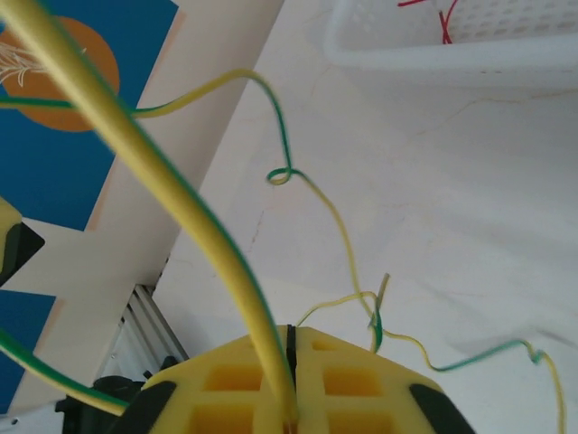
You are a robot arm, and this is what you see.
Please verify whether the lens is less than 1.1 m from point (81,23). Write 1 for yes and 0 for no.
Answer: 1
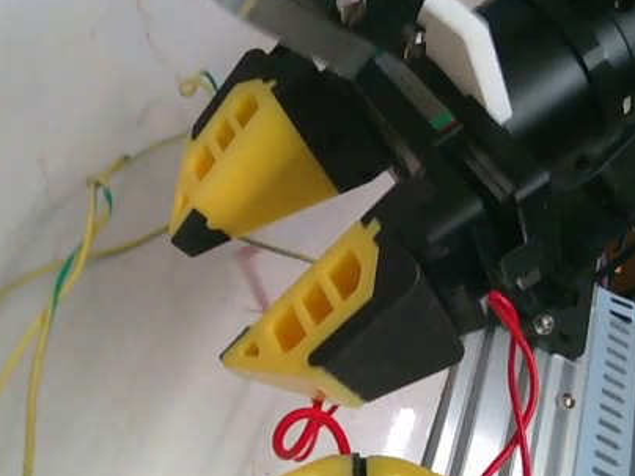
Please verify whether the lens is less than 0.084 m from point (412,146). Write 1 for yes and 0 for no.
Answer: 0
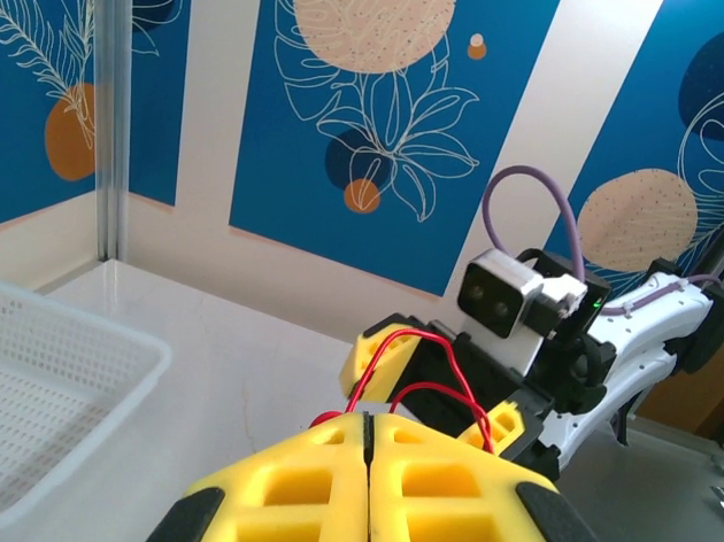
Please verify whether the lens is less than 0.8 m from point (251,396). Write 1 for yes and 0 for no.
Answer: 1
